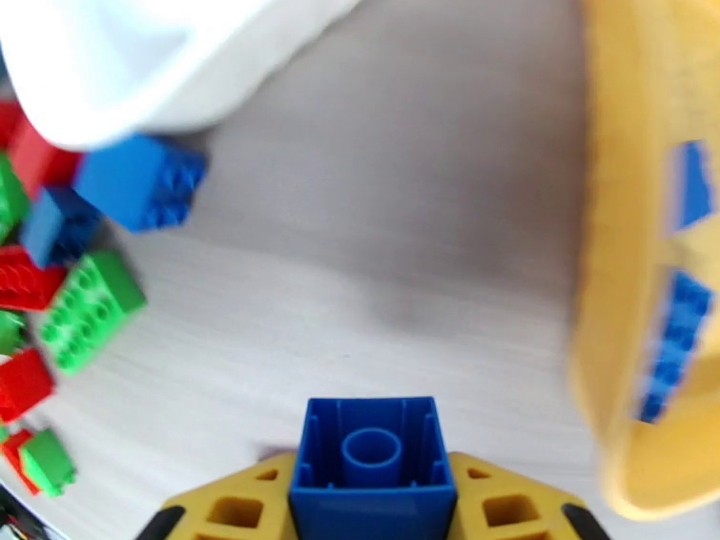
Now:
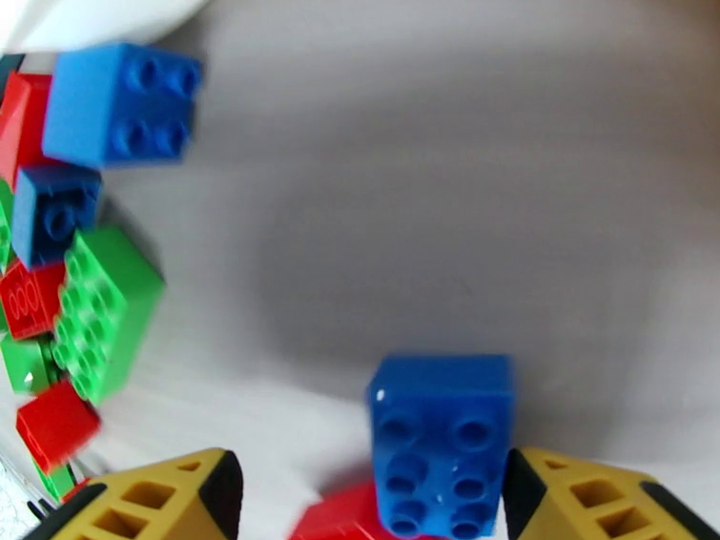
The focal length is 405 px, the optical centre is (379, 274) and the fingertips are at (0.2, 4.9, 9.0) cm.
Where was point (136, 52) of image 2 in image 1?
[171, 159]
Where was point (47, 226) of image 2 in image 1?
[61, 239]
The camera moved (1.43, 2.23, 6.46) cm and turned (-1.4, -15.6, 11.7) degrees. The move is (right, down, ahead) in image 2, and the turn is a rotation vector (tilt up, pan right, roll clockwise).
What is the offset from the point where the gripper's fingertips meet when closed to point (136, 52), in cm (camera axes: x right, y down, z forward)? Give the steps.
In image 1: (171, 159)
Lens distortion: too large to triangulate
Depth ≈ 7.0 cm
Right of the camera ≈ -5.8 cm
Down from the camera ≈ -5.3 cm
Offset = (right, down, depth) − fingertips = (-5.8, -5.3, 7.0) − (0.2, 4.9, 9.0) = (-6.0, -10.2, -2.0) cm
Would closing now pinch that exact spot? no
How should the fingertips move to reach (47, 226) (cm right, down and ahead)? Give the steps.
In image 1: (61, 239)
Lens distortion: small
Corrected for the turn = (61, 239) rotated by (1.4, 15.6, -11.7) degrees = (209, 280)
Shift in x = 209 − 47 = 162 px
Pixels from centre = 209 − 379 = -170 px
Depth = (focal length × move right − pixels from centre × move ahead) ÷ shift = (405 × 1.43 − (-170) × 6.46) ÷ 162 = (579.15 − (-1098.2)) ÷ 162 = 1677.35 ÷ 162 = 10.4 cm
Right of the camera ≈ -12.0 cm
Down from the camera ≈ -1.7 cm
Offset = (right, down, depth) − fingertips = (-12.0, -1.7, 10.4) − (0.2, 4.9, 9.0) = (-12.2, -6.6, 1.4) cm
Would closing now pinch that exact spot? no
